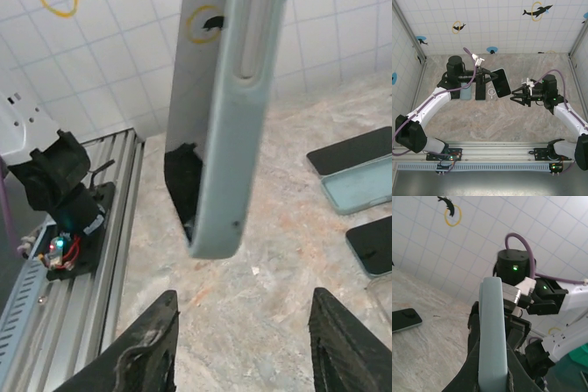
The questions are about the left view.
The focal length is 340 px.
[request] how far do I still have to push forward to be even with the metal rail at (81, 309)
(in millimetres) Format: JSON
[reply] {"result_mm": 228}
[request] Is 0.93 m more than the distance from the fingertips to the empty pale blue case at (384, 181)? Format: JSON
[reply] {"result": true}
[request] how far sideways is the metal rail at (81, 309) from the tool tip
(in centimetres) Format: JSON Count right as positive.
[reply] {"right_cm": -19}
